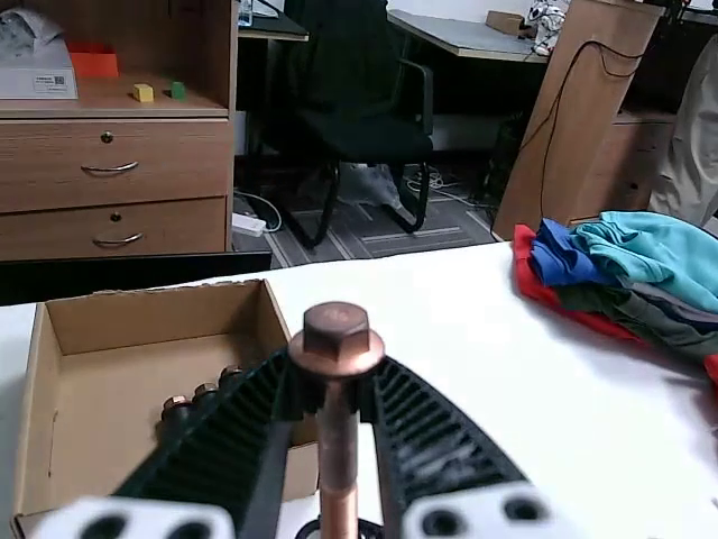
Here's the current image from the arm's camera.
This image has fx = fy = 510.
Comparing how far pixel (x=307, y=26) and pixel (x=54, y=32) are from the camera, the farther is pixel (x=307, y=26).
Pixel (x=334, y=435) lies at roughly 12.7 cm from the camera.
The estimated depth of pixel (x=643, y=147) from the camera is 181.7 cm.
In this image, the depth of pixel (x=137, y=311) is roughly 42.8 cm.
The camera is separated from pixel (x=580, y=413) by 41.4 cm.
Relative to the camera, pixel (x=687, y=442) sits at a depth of 40.5 cm.
